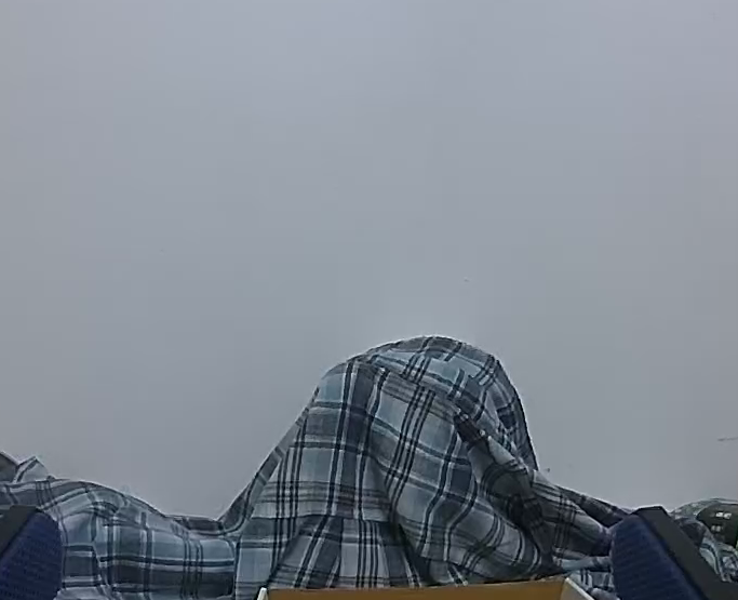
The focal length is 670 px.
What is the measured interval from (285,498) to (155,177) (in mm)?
364

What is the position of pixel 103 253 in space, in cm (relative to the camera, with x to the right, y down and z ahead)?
(-27.3, -4.9, 64.7)

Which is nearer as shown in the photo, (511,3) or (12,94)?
(12,94)

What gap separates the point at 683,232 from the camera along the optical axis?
746mm

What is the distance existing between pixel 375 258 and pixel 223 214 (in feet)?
0.54

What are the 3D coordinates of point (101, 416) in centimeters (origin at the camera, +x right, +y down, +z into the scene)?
(-27.4, 11.9, 63.5)

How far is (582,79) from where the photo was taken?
0.73 m

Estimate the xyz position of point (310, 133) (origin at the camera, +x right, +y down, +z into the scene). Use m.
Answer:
(-0.061, -0.176, 0.686)

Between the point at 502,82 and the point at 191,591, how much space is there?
2.004ft

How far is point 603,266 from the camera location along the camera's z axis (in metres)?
0.73

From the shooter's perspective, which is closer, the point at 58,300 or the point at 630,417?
the point at 58,300

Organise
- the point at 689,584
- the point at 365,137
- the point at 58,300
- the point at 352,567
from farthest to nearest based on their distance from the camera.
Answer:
1. the point at 365,137
2. the point at 58,300
3. the point at 352,567
4. the point at 689,584

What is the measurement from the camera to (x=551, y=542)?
543mm

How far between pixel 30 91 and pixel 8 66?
0.05 metres

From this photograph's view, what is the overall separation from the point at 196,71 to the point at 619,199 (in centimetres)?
49.8

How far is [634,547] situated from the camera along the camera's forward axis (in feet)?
0.34

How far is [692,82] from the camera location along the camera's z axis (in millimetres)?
760

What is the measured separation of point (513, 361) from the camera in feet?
2.31

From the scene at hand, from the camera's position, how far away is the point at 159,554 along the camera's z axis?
0.48m

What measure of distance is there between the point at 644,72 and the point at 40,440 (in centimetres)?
82.1

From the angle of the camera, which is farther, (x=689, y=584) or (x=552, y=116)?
(x=552, y=116)

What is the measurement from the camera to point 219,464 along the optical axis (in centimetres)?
65.1

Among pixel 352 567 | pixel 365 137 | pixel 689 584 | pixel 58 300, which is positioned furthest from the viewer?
pixel 365 137
